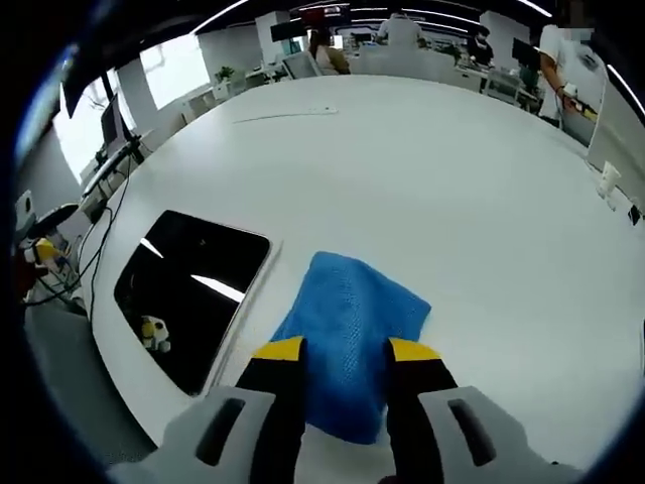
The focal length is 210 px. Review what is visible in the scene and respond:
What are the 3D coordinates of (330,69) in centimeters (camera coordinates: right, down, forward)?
(-3.0, -147.2, 131.4)

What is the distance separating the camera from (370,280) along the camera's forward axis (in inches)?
4.65

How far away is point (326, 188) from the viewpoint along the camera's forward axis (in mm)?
220

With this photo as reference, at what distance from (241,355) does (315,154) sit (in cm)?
24.8

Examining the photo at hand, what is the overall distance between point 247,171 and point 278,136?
109mm

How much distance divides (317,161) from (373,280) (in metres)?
0.190

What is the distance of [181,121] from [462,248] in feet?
15.976

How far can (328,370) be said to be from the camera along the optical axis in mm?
91

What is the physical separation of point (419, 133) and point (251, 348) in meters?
0.359

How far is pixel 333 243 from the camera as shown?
0.175 m

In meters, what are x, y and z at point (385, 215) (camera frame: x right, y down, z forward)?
(0.047, -0.028, 0.188)

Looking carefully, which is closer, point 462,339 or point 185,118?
point 462,339

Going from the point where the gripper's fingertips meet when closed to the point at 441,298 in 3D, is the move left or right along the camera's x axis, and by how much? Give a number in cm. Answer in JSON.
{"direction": "right", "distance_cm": 6.7}

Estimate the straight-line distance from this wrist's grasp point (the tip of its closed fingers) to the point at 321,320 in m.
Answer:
0.031

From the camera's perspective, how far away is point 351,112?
1.209 feet

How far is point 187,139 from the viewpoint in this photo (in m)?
0.470

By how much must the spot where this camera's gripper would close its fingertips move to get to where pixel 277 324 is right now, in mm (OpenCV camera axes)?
(-50, -1, 10)

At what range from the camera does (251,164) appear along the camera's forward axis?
0.275 metres

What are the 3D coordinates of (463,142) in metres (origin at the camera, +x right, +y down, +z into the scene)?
(0.212, -0.169, 0.270)

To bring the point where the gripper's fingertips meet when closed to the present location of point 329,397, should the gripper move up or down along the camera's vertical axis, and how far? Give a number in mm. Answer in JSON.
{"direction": "down", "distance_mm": 19}

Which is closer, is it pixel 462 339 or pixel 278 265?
pixel 462 339

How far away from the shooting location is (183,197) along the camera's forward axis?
25.8 centimetres

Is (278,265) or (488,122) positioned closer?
(278,265)

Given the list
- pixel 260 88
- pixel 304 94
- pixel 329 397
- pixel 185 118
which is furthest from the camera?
pixel 185 118

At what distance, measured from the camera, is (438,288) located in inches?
5.52

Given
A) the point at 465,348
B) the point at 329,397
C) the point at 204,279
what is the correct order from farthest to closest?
the point at 204,279, the point at 465,348, the point at 329,397

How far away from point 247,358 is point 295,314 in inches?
2.11
